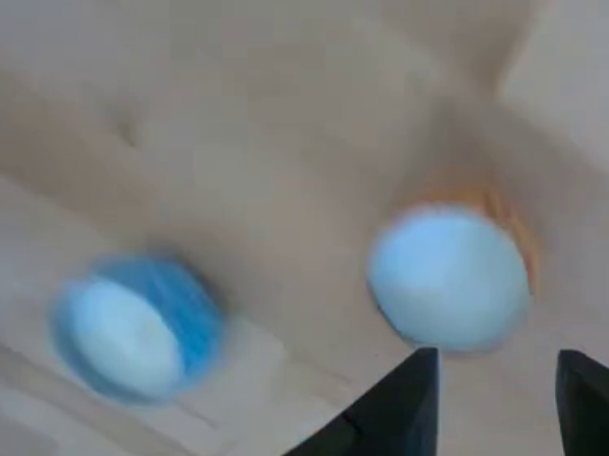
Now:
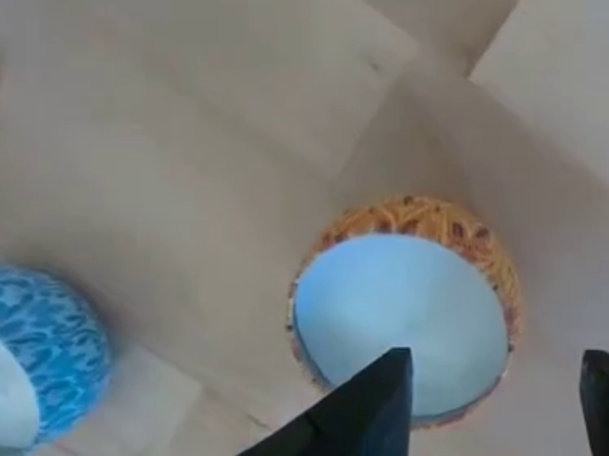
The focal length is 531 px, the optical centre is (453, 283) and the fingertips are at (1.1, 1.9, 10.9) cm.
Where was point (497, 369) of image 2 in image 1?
[522, 311]
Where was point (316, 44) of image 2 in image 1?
[374, 75]
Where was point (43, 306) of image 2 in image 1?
[179, 287]
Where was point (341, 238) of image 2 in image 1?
[406, 222]
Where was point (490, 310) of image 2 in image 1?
[515, 266]
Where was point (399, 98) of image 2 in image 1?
[439, 113]
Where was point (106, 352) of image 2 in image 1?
[221, 322]
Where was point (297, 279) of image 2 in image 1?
[370, 254]
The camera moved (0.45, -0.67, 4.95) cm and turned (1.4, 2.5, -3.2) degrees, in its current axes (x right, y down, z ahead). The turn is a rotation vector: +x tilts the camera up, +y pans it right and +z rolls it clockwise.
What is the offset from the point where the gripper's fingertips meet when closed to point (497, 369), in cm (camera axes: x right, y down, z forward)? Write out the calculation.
Same point in image 1: (522, 311)
Lens distortion: small
Without the rotation = (522, 311) rotated by (-1.4, -2.5, 3.2) degrees = (497, 327)
Shift in y = 327 - 369 = -42 px
Pixels from centre = 327 - 283 = 44 px
Depth = (focal length × move down - pixels from centre × move ahead) / shift = (531 × (-0.67) - 44 × 4.95) / (-42) = (-355.77 - 217.8) / (-42) = -573.57 / (-42) = 13.7 cm
Right of the camera = (x - centre x) × depth / focal length = (497 - 453) × 13.7 / 531 = 1.1 cm
Down from the camera = (y - centre y) × depth / focal length = (369 - 283) × 13.7 / 531 = 2.2 cm
From the fingertips = (right, down, depth) - fingertips = (1.1, 2.2, 13.7) - (1.1, 1.9, 10.9) = (0.0, 0.3, 2.8) cm
Between the fingers? no
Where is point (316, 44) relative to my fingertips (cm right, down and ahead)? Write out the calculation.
Same point in image 1: (374, 75)
Lens distortion: small
Without the rotation = (374, 75) rotated by (-1.4, -2.5, 3.2) degrees = (362, 84)
Shift in x = 362 - 316 = 46 px
Pixels from centre = 362 - 453 = -91 px
Depth = (focal length × move right - pixels from centre × move ahead) / shift = (531 × 0.45 - (-91) × 4.95) / 46 = (238.95 - (-450.45)) / 46 = 689.4 / 46 = 15.0 cm
Right of the camera = (x - centre x) × depth / focal length = (316 - 453) × 15.0 / 531 = -3.9 cm
Down from the camera = (y - centre y) × depth / focal length = (44 - 283) × 15.0 / 531 = -6.8 cm
From the fingertips = (right, down, depth) - fingertips = (-3.9, -6.8, 15.0) - (1.1, 1.9, 10.9) = (-5.0, -8.7, 4.1) cm
Between the fingers? no
